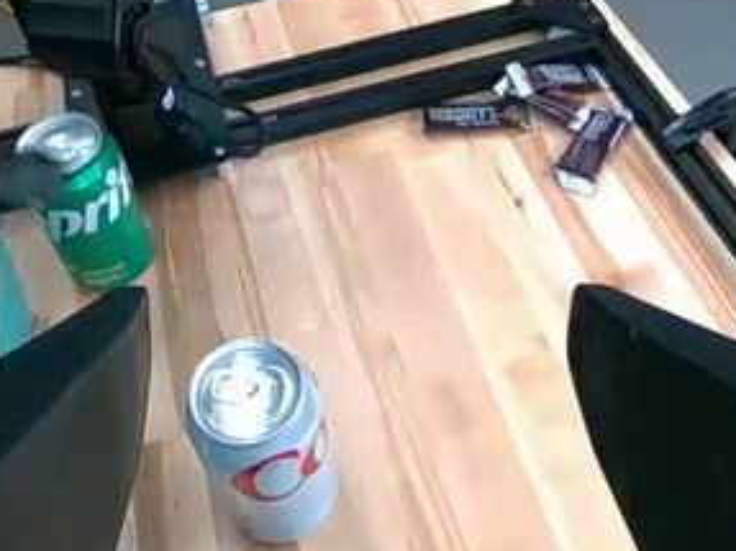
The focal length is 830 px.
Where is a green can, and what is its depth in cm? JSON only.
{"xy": [80, 201], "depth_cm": 51.0}
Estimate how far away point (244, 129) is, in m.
0.656
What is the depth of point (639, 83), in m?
0.636
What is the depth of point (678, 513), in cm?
8.1
